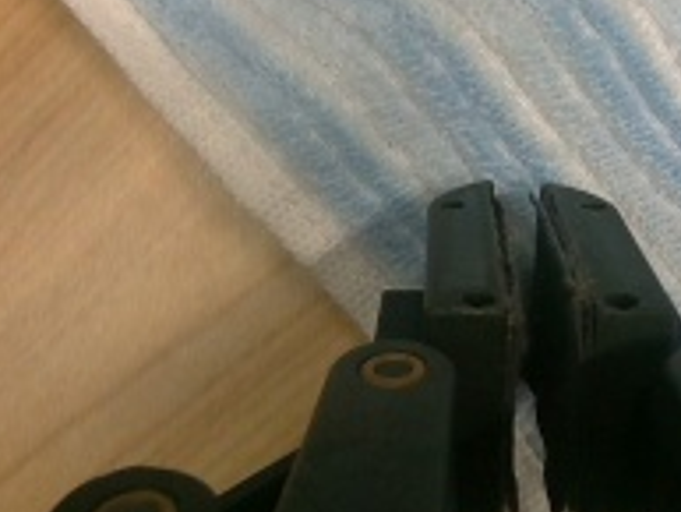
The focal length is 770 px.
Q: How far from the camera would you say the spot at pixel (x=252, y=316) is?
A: Looks like 4.6 in.
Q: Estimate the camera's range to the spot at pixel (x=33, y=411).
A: About 4.8 in from the camera.
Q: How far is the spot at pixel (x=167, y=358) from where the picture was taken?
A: About 4.7 in from the camera.
